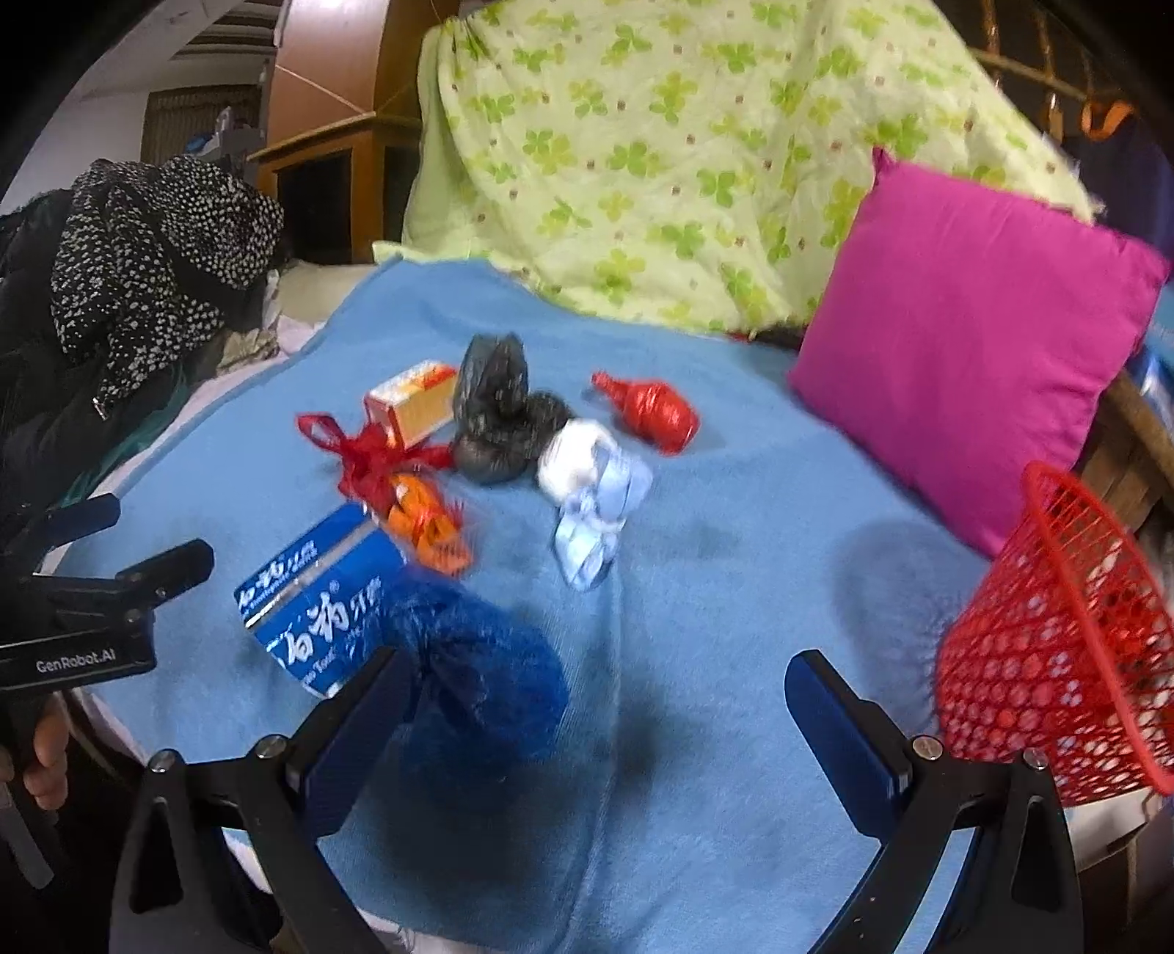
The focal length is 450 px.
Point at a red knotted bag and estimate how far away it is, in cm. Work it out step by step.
Location: (654, 411)
Opposite edges: (628, 430), (660, 380)
Apparent size = √((660 − 628)² + (430 − 380)²) = 59 px
Physical size ≈ 5.5 cm
Depth = focal length × physical size ÷ apparent size = 450 × 5.5 ÷ 59 = 41.9 cm
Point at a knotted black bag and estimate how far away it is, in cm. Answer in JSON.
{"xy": [500, 425], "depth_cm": 30.3}
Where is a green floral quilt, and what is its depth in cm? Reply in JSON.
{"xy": [661, 147], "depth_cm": 73.6}
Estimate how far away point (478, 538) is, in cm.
29.8
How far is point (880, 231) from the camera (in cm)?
36.7
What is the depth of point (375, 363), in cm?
50.2
